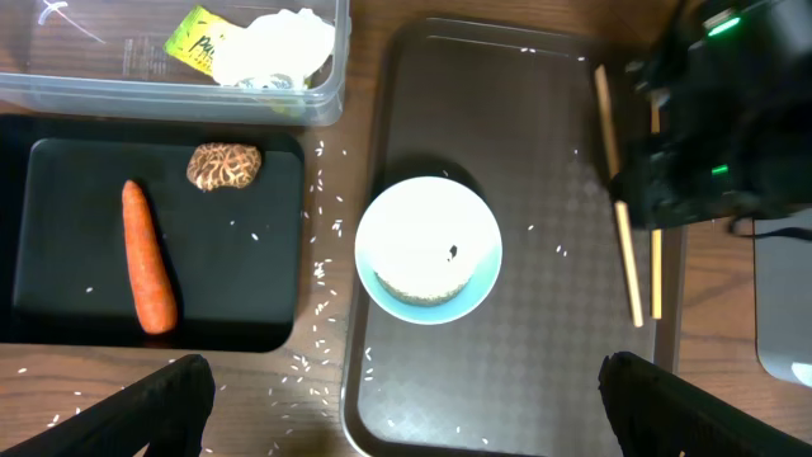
**Question:** Which direction, left or right, aligns the end effector with the black tray at (71, 159)?
**Answer:** left

**Question:** Where does the carrot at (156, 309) sit laterally compared with the fingertips? Use inches. Roughly is fine. Write numbers in words.
**Answer:** left: eight inches

**Question:** How much more forward travel do the fingers need to be level with the black tray at (71, 159)? Use inches. Roughly is fine. Write numbers in words.
**Answer:** eleven inches

